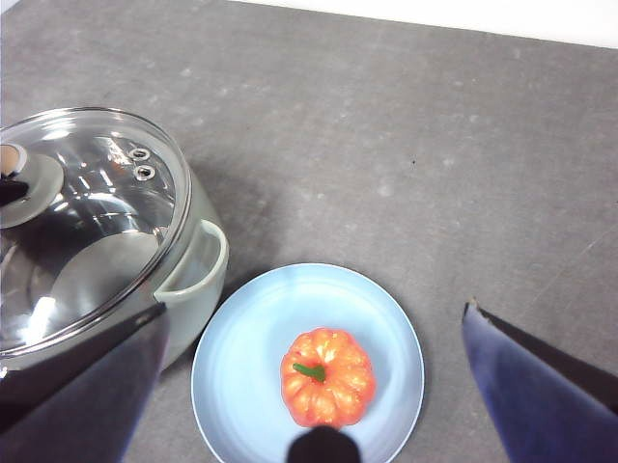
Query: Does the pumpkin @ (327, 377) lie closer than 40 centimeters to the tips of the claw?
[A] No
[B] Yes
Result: B
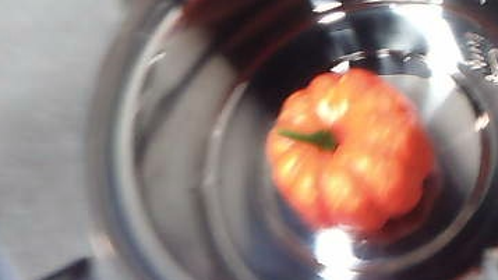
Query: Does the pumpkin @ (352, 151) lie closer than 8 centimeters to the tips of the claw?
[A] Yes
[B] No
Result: B
